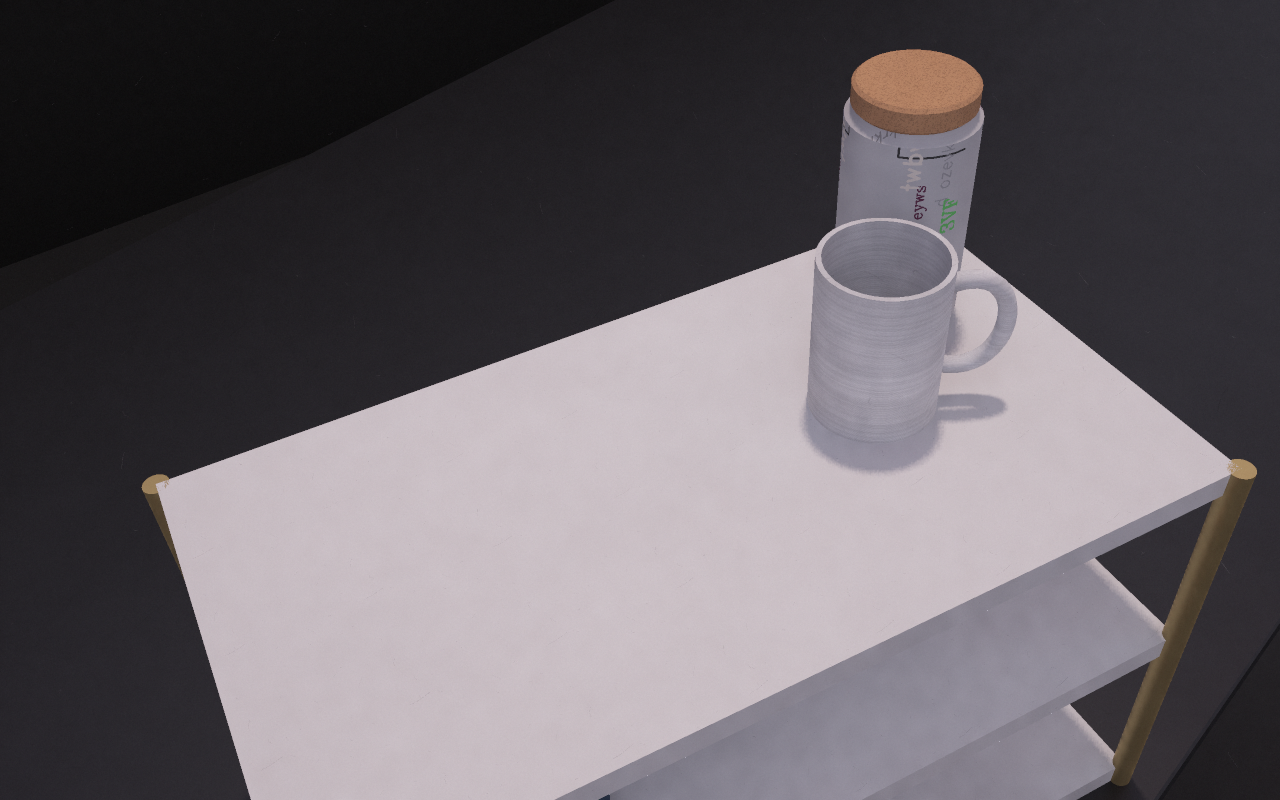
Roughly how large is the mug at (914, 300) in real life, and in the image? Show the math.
Physical span ≈ 11.3 cm
Opposite edges: (907, 438), (919, 224)
Apparent span = √((919 - 907)² + (438 - 224)²) = 214 px
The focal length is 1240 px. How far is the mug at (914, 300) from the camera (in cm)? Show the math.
Depth = focal length × physical span / apparent span = 1240 × 11.3 / 214 = 65.5 cm
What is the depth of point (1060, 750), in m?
0.834
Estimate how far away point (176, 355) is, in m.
1.217
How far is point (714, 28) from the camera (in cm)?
167.7
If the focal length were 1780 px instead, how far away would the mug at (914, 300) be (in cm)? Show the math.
Depth = focal length × physical span / apparent span = 1780 × 11.3 / 214 = 94.0 cm
